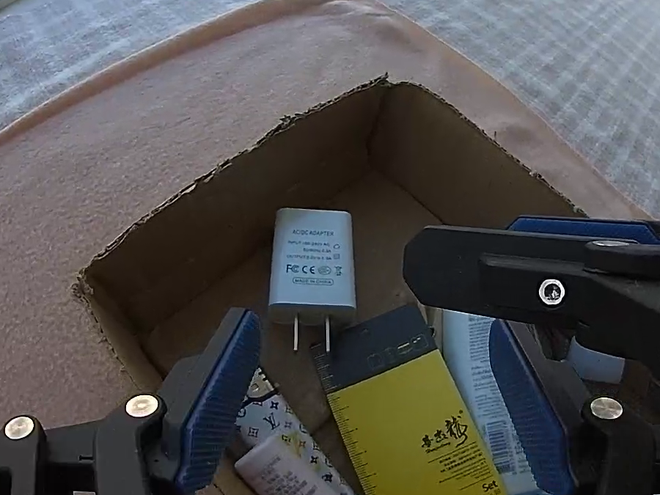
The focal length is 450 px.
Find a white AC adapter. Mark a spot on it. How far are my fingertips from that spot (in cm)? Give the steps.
Where the fingertips would meet: pixel (374, 314), depth: about 13.1 cm
White AC adapter: pixel (311, 265), depth: about 18.2 cm
Ahead = object depth - fingertip depth = 18.2 - 13.1 = 5.1 cm
Right of the fingertips: about -2.6 cm
Down from the fingertips: about -0.7 cm
Total distance = sqrt(ahead^2 + right^2 + down^2) = sqrt(5.1^2 + (-2.6)^2 + (-0.7)^2) = 5.8 cm
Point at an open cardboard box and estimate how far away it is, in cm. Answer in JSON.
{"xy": [225, 166], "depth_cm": 15.9}
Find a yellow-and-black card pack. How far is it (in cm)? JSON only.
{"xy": [410, 438], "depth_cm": 15.5}
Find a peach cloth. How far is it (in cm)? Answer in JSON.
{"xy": [5, 210], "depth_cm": 18.8}
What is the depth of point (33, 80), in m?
0.246
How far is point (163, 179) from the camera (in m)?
0.223
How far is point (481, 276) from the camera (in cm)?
9.0
